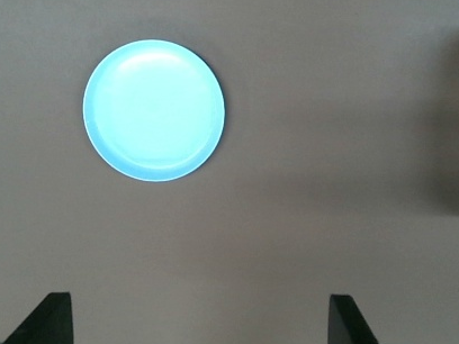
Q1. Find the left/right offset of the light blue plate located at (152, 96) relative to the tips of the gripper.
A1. left: 9.0 centimeters

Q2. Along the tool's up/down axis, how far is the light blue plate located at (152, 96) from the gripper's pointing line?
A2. up: 10.3 centimeters

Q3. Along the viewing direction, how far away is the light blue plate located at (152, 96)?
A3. 58.0 centimeters

